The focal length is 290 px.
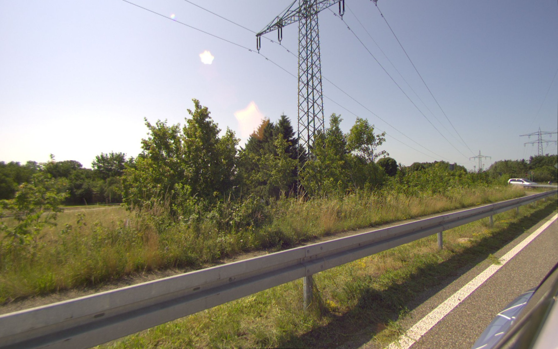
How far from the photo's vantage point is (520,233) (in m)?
7.51

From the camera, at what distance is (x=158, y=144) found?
29.8 feet

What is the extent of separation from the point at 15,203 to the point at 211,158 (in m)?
6.99

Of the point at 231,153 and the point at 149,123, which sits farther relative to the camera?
the point at 231,153

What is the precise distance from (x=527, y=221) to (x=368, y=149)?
590 inches

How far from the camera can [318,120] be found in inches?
1135

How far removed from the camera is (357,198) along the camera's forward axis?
11.3 meters

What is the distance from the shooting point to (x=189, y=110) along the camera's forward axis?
9624mm

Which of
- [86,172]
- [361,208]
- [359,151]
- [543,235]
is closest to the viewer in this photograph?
[543,235]

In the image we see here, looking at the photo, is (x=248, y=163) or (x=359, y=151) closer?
(x=248, y=163)

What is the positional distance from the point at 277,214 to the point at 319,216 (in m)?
1.53

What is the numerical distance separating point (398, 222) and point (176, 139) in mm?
8462

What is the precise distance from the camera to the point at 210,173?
9336mm

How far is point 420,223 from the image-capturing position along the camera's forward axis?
10.4m

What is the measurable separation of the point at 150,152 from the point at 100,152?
81422mm

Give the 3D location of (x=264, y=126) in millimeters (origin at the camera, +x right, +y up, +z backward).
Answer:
(-2009, 7638, -51481)

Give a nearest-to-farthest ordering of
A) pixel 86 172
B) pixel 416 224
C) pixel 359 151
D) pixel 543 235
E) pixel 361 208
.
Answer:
1. pixel 543 235
2. pixel 416 224
3. pixel 361 208
4. pixel 359 151
5. pixel 86 172

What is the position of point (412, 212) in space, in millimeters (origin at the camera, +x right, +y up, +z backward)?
(5913, -1730, -12445)

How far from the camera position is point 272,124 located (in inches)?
2046

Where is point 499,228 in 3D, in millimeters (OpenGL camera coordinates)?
(6101, -1503, -7856)

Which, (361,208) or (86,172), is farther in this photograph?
(86,172)

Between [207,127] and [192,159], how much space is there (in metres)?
1.47

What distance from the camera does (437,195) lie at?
16740 millimetres
